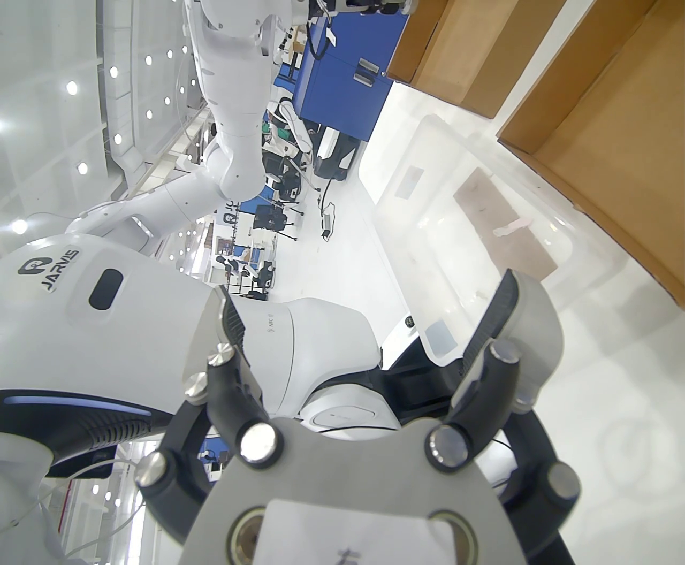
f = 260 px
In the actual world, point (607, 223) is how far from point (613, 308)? 8.2 centimeters
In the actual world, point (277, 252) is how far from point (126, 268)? 418.4 centimeters
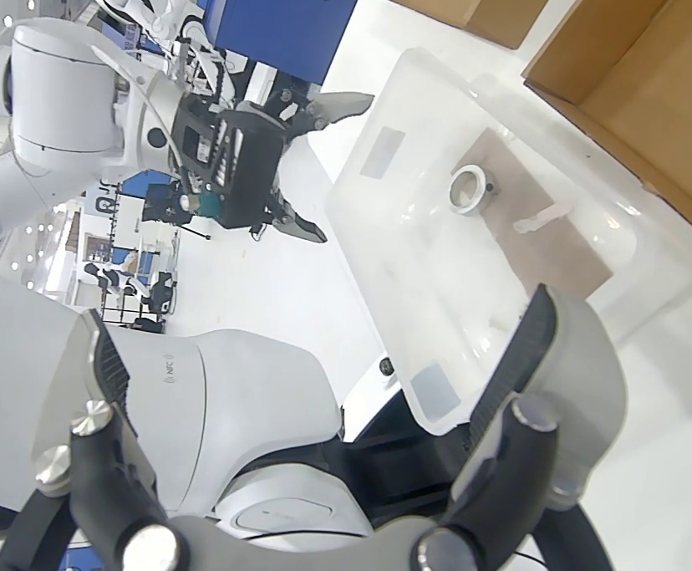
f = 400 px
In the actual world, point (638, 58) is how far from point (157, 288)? 411.7 centimeters
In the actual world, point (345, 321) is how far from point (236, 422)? 125.5 centimeters
